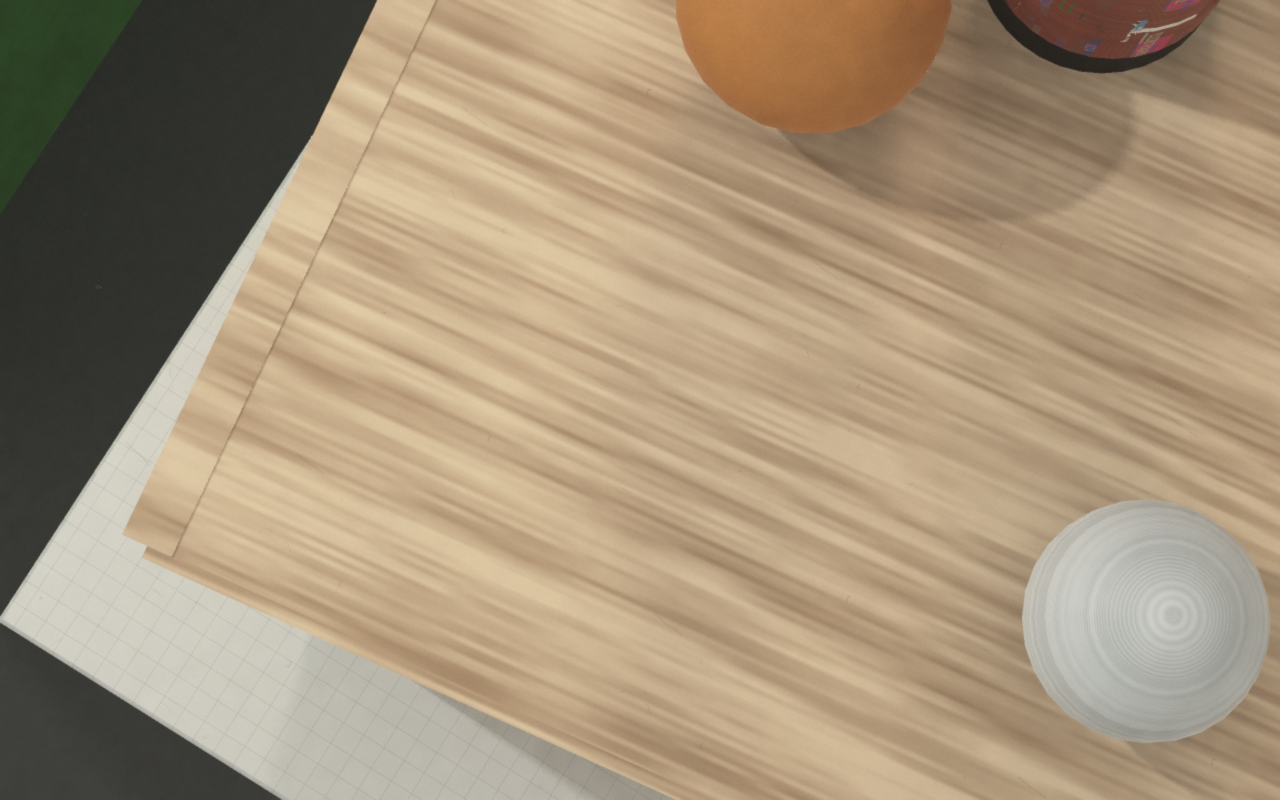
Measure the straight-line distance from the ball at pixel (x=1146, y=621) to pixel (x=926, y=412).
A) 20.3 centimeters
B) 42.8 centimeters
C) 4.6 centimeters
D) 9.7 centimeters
D
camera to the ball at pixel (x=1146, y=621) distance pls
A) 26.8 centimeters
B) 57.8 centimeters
B
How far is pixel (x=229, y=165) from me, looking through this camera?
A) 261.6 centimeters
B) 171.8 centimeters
B
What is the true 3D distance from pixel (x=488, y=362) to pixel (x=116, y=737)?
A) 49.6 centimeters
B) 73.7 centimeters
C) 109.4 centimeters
C
